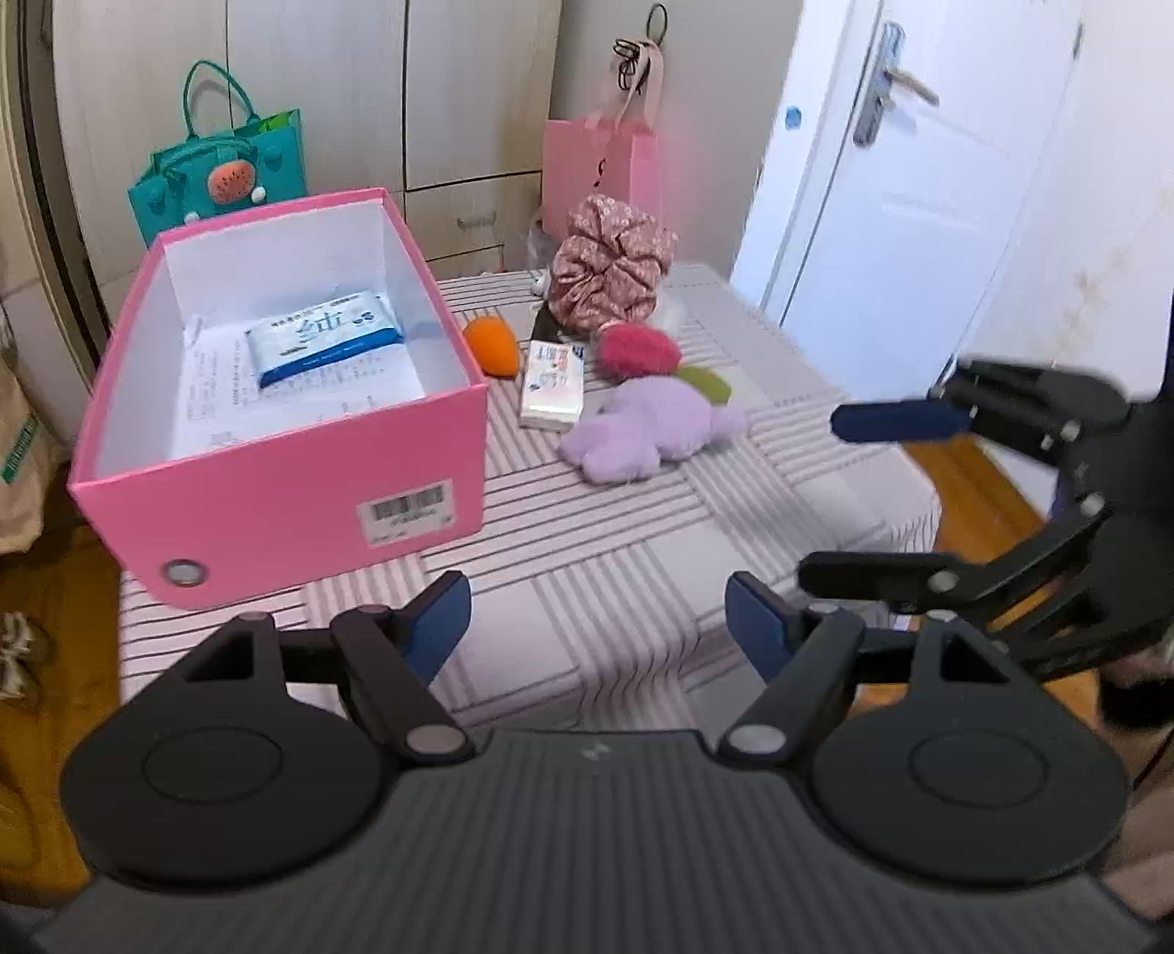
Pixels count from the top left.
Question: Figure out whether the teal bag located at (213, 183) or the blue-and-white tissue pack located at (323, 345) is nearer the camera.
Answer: the blue-and-white tissue pack

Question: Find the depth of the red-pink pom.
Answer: roughly 39.4 cm

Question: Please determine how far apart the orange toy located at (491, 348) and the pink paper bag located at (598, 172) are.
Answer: roughly 68.2 cm

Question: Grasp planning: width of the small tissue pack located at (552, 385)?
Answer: roughly 4.4 cm

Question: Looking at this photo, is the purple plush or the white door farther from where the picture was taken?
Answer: the white door

